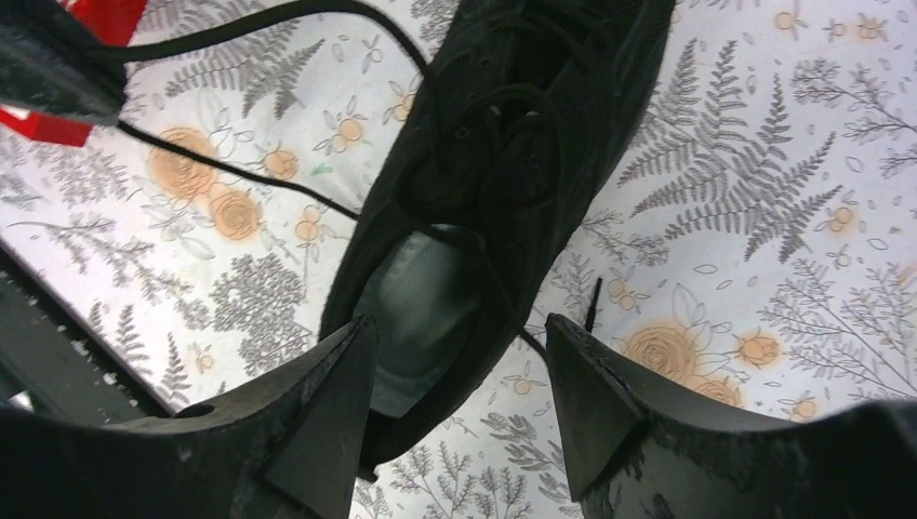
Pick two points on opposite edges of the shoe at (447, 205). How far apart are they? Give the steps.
Real size ≈ 7.4 cm
Edges: (380, 173), (555, 256)
Apparent size = √((555 − 380)² + (256 − 173)²) = 194 px
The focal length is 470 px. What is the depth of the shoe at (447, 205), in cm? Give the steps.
Depth = focal length × real size ÷ apparent size = 470 × 7.4 ÷ 194 = 17.9 cm
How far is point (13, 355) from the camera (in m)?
0.28
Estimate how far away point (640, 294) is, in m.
0.26
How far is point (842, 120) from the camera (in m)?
0.24
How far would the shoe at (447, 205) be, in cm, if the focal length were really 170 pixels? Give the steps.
Depth = focal length × real size ÷ apparent size = 170 × 7.4 ÷ 194 = 6.5 cm
